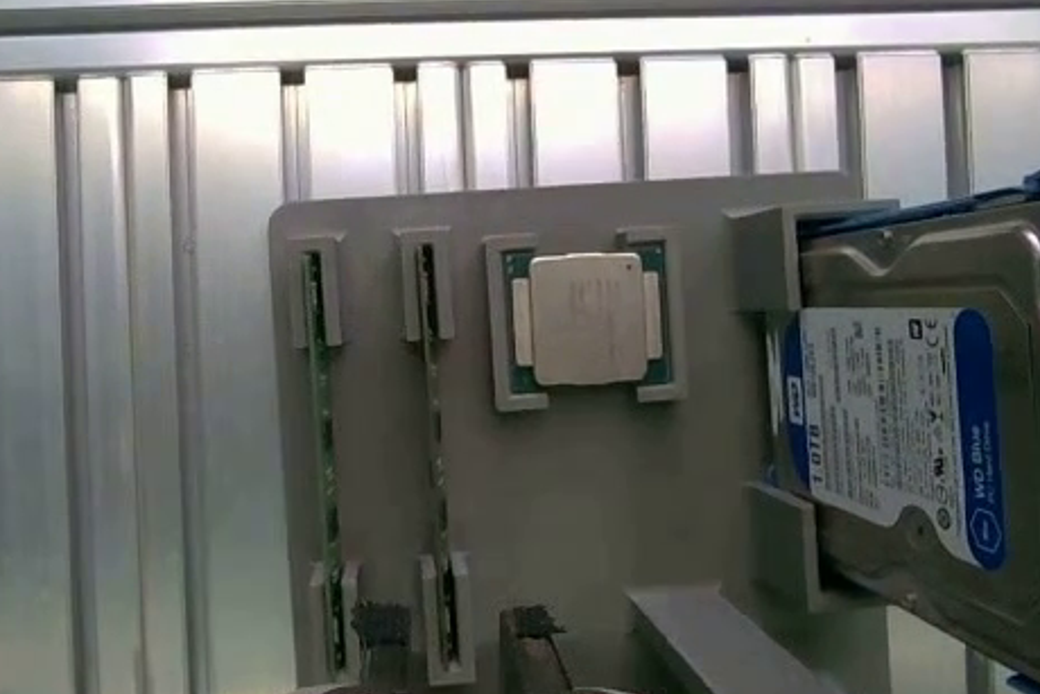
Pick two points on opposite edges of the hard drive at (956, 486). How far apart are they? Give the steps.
Real span ≈ 10.2 cm
Edges: (956, 209), (956, 638)
Apparent span = 638 − 209 = 429 px
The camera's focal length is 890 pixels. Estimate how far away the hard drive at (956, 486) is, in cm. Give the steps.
Depth = focal length × real span / apparent span = 890 × 10.2 / 429 = 21.2 cm
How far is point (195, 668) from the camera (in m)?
0.31
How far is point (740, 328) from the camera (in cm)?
31.0
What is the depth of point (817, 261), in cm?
26.5
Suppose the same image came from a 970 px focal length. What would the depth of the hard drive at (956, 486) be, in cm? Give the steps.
Depth = focal length × real span / apparent span = 970 × 10.2 / 429 = 23.1 cm
